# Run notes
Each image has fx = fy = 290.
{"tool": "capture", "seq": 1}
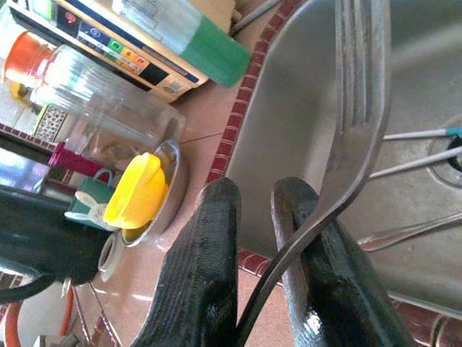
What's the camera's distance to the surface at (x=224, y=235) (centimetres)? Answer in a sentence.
Its depth is about 6.6 centimeters.
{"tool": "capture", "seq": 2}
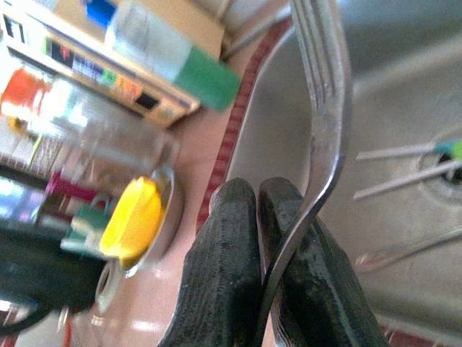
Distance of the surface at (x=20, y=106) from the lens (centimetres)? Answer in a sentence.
It's 39.6 centimeters away.
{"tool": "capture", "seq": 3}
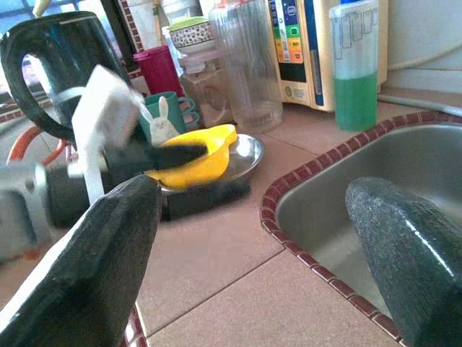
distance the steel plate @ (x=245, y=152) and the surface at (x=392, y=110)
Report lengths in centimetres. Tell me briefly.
Looks like 24.6 centimeters.
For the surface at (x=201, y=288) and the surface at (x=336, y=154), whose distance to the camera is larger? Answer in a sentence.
The more distant is the surface at (x=336, y=154).
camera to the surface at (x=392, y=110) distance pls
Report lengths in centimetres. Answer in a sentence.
That's 45.3 centimeters.
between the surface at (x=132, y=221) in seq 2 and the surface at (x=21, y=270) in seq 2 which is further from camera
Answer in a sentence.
The surface at (x=21, y=270) in seq 2 is further away.
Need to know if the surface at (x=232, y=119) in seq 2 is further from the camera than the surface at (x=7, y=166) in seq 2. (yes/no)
No.
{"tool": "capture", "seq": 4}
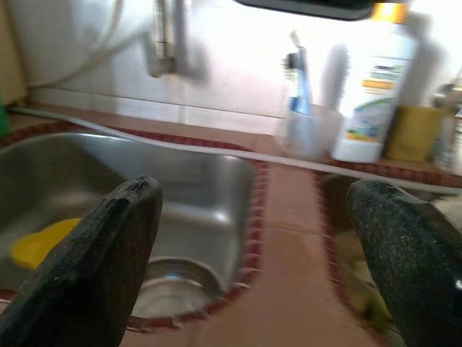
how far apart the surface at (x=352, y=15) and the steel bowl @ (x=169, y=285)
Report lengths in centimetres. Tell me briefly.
Best guess: 47.1 centimeters.
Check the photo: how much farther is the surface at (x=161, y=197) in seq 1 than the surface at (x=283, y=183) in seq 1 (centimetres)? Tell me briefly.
Around 30.0 centimeters deeper.
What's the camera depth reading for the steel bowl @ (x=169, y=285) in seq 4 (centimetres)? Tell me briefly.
40.5 centimeters from the camera.
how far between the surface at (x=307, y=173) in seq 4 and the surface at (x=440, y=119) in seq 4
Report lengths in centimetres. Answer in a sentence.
I'd say 24.3 centimeters.
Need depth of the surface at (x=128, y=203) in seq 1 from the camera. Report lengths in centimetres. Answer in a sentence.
Its depth is about 36.8 centimeters.
